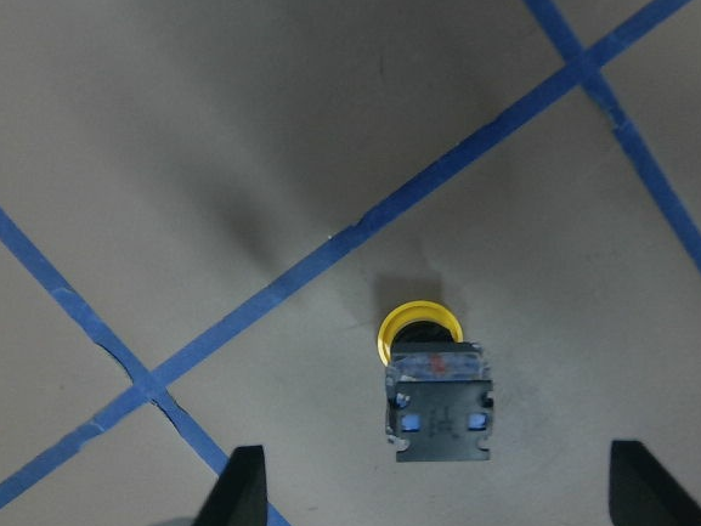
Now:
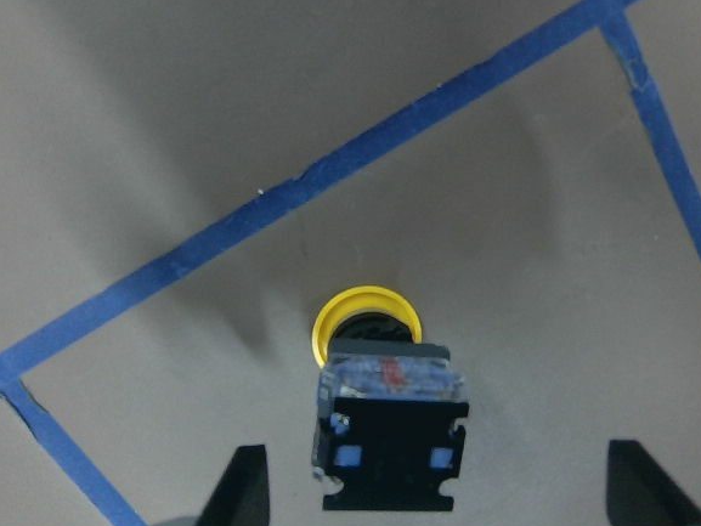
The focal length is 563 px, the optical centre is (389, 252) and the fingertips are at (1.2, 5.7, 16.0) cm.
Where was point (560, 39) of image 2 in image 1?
[550, 97]
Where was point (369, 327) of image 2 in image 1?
[420, 333]
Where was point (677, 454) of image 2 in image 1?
[692, 420]
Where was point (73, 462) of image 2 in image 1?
[207, 450]
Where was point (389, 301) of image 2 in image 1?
[434, 312]
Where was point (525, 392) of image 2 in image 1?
[553, 376]
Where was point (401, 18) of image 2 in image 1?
[423, 99]
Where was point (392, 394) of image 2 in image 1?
[438, 378]
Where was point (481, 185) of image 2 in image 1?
[498, 215]
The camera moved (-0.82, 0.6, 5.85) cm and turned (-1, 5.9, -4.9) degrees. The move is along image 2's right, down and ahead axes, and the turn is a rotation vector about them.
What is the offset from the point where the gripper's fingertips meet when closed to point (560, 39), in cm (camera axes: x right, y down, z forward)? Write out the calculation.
Match in image 1: (550, 97)
Lens distortion: small
With the camera's turn undone = (550, 97) rotated by (1, -5.9, 4.9) degrees = (502, 102)
Parallax in y = 102 - 39 = 63 px
Pixels from centre = 102 - 252 = -150 px
Depth = (focal length · move down - pixels from centre · move ahead) / parallax = (563 · 0.6 - (-150) · 5.85) / 63 = (337.8 - (-877.5)) / 63 = 1215.3 / 63 = 19.3 cm
Right of the camera = (x - centre x) · depth / focal length = (560 - 389) · 19.3 / 563 = 5.9 cm
Down from the camera = (y - centre y) · depth / focal length = (39 - 252) · 19.3 / 563 = -7.3 cm
From the fingertips = (right, down, depth) - fingertips = (5.9, -7.3, 19.3) - (1.2, 5.7, 16.0) = (4.7, -13.0, 3.3) cm
Is that point where the fingertips would close? no
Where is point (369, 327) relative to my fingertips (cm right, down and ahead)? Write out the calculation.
Match in image 1: (420, 333)
Lens distortion: small
With the camera's turn undone = (420, 333) rotated by (1, -5.9, 4.9) degrees = (355, 323)
Parallax in x = 355 - 369 = -14 px
Pixels from centre = 355 - 389 = -34 px
Depth = (focal length · move right - pixels from centre · move ahead) / parallax = (563 · (-0.82) - (-34) · 5.85) / (-14) = (-461.66 - (-198.9)) / (-14) = -262.76 / (-14) = 18.8 cm
Right of the camera = (x - centre x) · depth / focal length = (369 - 389) · 18.8 / 563 = -0.7 cm
Down from the camera = (y - centre y) · depth / focal length = (327 - 252) · 18.8 / 563 = 2.5 cm
From the fingertips = (right, down, depth) - fingertips = (-0.7, 2.5, 18.8) - (1.2, 5.7, 16.0) = (-1.9, -3.2, 2.8) cm
Is that point where the fingertips would close? no
